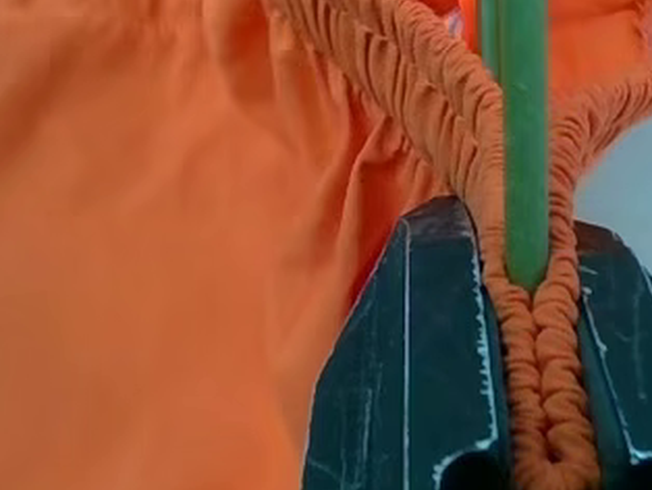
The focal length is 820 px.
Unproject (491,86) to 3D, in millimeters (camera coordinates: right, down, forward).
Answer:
(16, -16, 79)

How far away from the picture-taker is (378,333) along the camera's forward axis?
0.214 ft

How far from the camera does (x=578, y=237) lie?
0.228 ft

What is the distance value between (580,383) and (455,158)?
2.9cm

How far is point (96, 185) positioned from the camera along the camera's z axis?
0.232m

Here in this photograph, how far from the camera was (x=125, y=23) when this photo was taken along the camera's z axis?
0.799ft

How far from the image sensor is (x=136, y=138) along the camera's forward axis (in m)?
0.235

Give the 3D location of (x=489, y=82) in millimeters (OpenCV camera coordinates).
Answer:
(16, -16, 79)

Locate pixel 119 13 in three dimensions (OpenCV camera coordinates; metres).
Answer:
(-0.060, -0.068, 0.244)

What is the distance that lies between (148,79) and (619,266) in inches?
7.70

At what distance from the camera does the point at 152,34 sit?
0.796ft

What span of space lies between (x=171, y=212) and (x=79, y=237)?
2.5 centimetres

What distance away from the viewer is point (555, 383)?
0.061 meters

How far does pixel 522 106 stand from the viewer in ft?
0.224

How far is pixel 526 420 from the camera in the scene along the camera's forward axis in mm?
61
